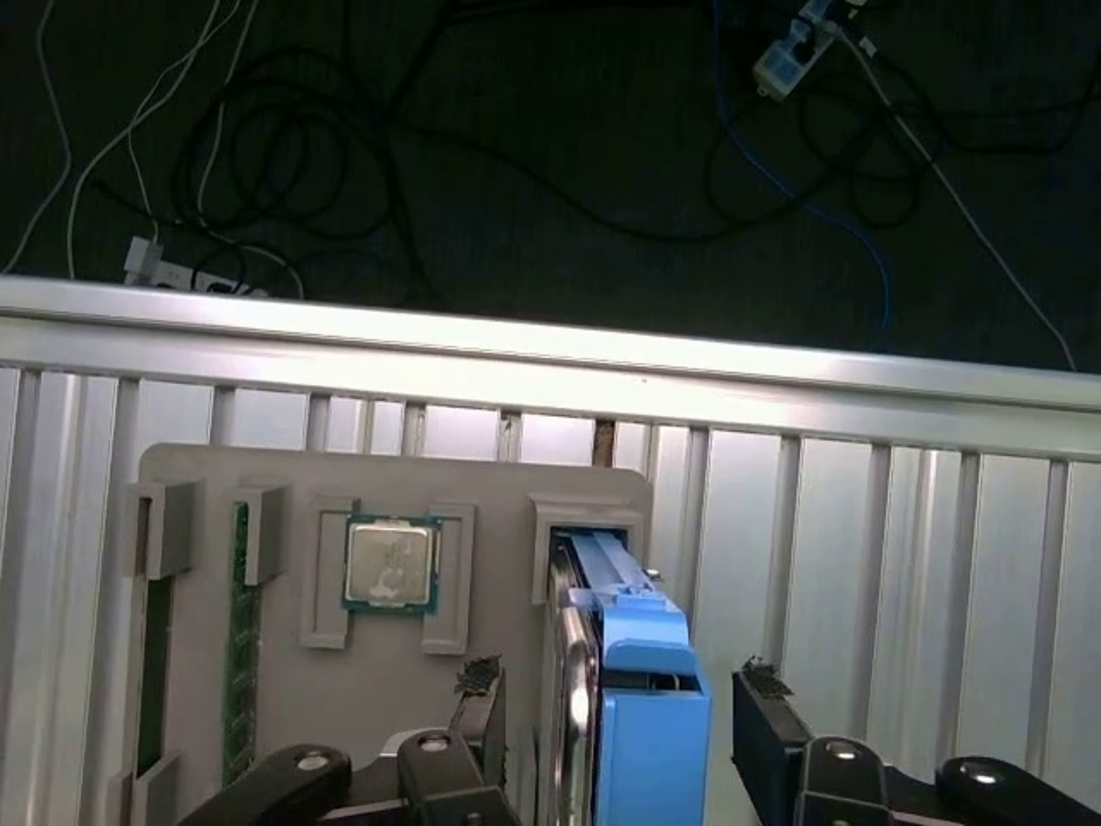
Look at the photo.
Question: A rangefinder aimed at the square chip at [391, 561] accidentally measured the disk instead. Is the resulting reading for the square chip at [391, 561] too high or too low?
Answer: too low

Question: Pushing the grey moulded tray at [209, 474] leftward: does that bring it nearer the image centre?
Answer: no

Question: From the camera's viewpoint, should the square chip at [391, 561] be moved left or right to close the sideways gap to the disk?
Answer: right

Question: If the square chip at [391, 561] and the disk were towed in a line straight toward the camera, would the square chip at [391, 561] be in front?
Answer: no

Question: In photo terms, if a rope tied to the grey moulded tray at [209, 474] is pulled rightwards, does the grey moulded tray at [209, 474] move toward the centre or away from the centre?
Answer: toward the centre

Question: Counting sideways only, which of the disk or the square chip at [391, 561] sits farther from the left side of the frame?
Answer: the disk

